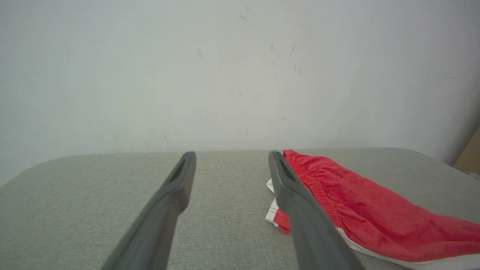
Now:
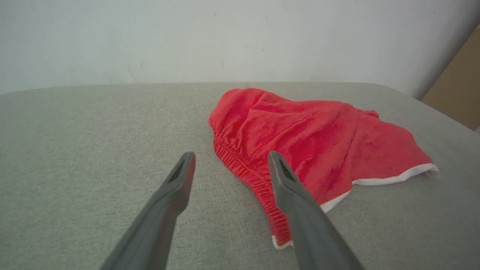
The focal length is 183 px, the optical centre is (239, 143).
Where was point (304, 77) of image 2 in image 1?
[324, 144]
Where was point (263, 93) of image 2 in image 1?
hidden
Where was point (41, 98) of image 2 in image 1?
[89, 166]
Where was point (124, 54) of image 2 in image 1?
[162, 125]
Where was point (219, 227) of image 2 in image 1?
out of view
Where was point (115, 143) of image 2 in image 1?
hidden
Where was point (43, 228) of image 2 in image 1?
out of view
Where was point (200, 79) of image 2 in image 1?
[225, 146]
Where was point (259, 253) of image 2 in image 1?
out of view
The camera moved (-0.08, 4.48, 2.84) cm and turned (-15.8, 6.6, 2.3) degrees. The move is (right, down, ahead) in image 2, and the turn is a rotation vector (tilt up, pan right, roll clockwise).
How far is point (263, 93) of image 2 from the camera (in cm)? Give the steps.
In image 1: hidden, so can't triangulate
Estimated depth ≈ 28.2 cm
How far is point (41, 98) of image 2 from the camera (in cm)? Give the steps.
In image 1: (89, 166)
Lens distortion: too large to triangulate
Estimated depth ≈ 30.8 cm
